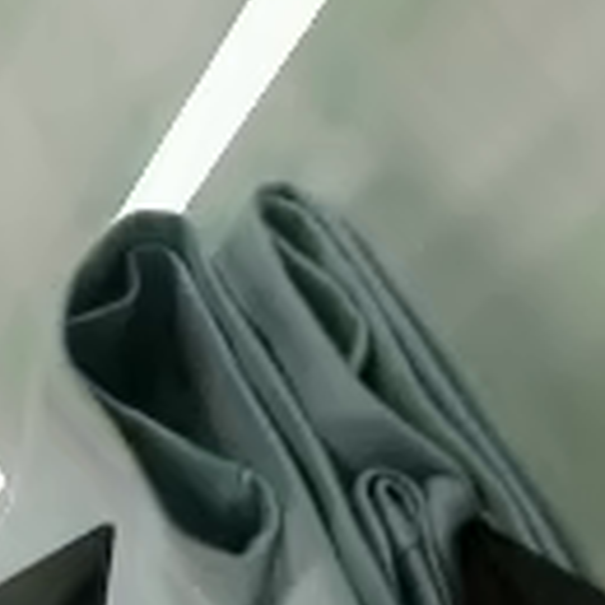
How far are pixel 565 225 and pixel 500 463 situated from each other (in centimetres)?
4.0

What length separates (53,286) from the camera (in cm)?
26.6

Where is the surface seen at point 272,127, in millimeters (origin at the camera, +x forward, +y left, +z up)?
(195, 6, 32)

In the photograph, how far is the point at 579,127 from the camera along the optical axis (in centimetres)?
14.7

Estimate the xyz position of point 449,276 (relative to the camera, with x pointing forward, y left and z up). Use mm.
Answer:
(167, -23, 4)

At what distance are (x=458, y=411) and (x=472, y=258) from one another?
2.5cm

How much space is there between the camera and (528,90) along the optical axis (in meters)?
0.152

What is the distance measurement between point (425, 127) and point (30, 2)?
127mm

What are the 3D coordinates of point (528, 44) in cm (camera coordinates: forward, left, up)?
(15.2, -3.2, 3.6)

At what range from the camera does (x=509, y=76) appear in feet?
0.506

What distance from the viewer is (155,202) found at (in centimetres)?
22.9

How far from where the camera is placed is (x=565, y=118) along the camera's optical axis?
0.487 feet

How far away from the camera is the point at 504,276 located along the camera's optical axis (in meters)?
0.159

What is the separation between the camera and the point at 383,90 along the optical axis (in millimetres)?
173

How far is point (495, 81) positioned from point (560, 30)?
12mm

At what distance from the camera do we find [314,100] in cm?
18.6

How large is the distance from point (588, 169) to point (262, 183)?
0.072 m
